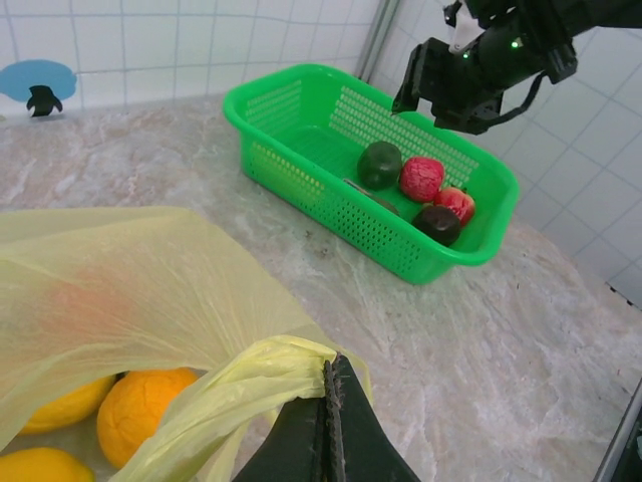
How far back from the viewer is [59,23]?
1.584 feet

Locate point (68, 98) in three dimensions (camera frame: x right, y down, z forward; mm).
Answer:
(-354, -203, 548)

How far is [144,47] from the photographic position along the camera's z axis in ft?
1.864

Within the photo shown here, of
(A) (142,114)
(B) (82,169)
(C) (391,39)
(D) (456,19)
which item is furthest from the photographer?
(C) (391,39)

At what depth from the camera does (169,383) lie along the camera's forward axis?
265 millimetres

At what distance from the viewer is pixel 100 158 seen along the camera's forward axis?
0.490m

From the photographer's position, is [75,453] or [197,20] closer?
[75,453]

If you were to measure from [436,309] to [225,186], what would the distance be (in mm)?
311

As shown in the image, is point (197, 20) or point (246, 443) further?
point (197, 20)

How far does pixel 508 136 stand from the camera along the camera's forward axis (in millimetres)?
730

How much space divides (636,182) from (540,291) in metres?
0.251

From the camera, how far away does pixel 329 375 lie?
81mm

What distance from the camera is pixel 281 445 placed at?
0.058 m

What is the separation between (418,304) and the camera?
1.555 feet

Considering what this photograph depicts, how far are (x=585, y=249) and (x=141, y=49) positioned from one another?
79.7 centimetres

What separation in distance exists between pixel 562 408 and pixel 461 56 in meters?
0.389

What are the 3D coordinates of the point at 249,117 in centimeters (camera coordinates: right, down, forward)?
(-9.6, -16.9, 53.2)

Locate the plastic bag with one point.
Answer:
(151, 292)
